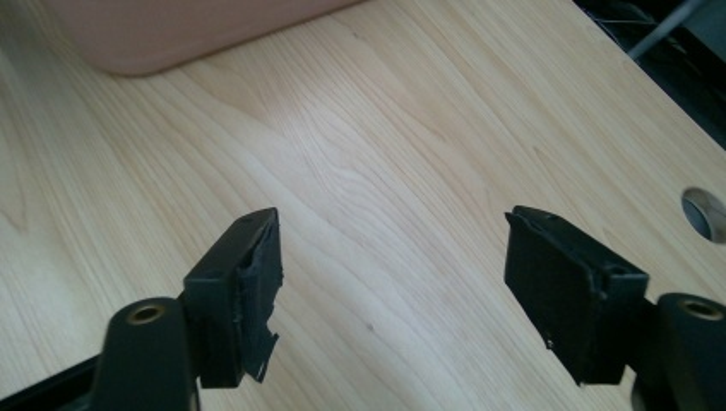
Find the depth of the bin located at column 172, row 33. (Unit: centimetres) Format: JSON
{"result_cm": 20.8}

Find the depth of point column 65, row 305. (Unit: centimetres) Format: JSON
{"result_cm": 16.5}

Find the depth of point column 721, row 124. (Unit: centimetres) Format: JSON
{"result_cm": 145.5}

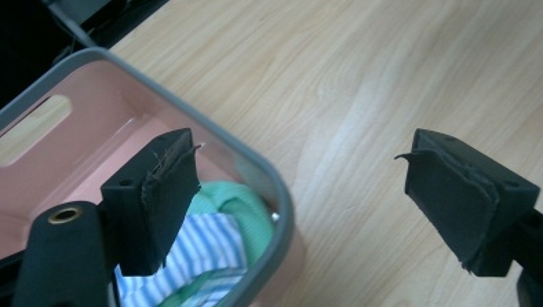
Find the depth of the cloth located at column 222, row 240. (Unit: centimetres) Format: JSON
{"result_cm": 21.5}

Find the depth of point column 33, row 58. (Unit: centimetres) Format: JSON
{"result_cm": 133.8}

Find the depth of point column 494, row 236. (Unit: centimetres) Format: JSON
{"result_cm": 6.8}

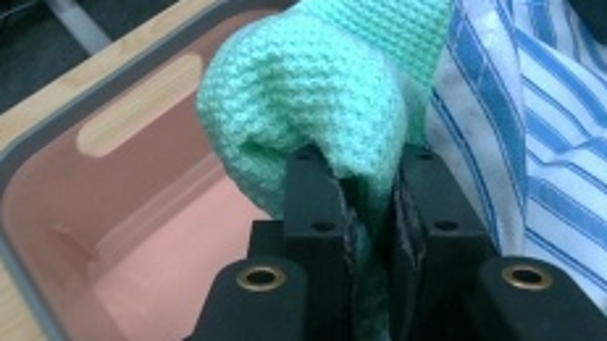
Find the depth of the bundled green towel located at column 340, row 82. (Unit: centimetres) Format: JSON
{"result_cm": 10.1}

Find the depth of point column 245, row 310. (Unit: centimetres) Format: JSON
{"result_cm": 6.9}

Find the depth of point column 327, row 93. (Unit: centimetres) Format: JSON
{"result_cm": 10.2}

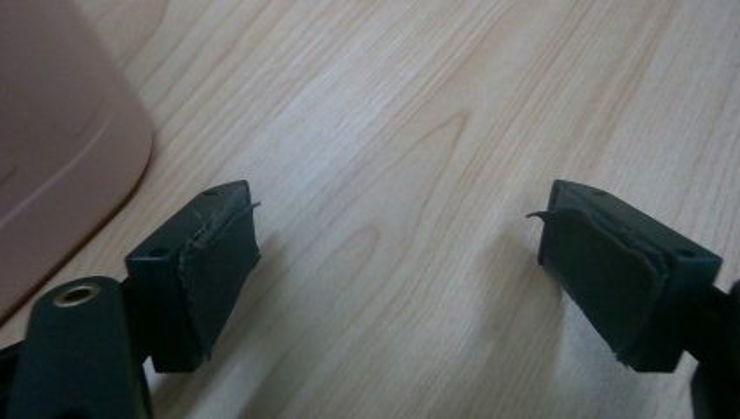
Find the depth of the basket wall located at column 53, row 157. (Unit: centimetres) Format: JSON
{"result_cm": 8.2}

Find the depth of point column 681, row 35. (Unit: centimetres) Format: JSON
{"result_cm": 13.9}

Find the depth of point column 376, row 337. (Unit: centimetres) Format: JSON
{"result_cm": 9.4}

